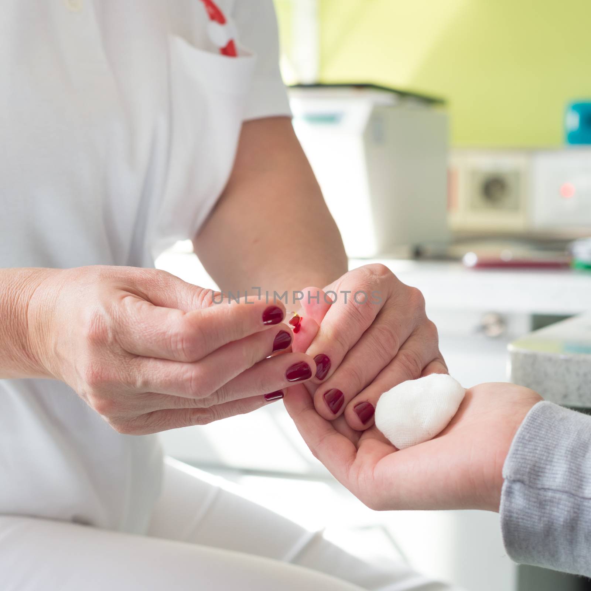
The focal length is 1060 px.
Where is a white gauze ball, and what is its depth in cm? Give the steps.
Pixel: (418, 409)
Edges: (380, 430), (460, 385)
Apparent size = sqrt((460 - 380)^2 + (430 - 385)^2) = 92 px
True size: about 4.6 cm
Depth = focal length * true size / apparent size = 1060 * 4.6 / 92 = 53.0 cm
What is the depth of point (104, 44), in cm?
63.6
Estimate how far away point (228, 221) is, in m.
0.677
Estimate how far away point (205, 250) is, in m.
0.698
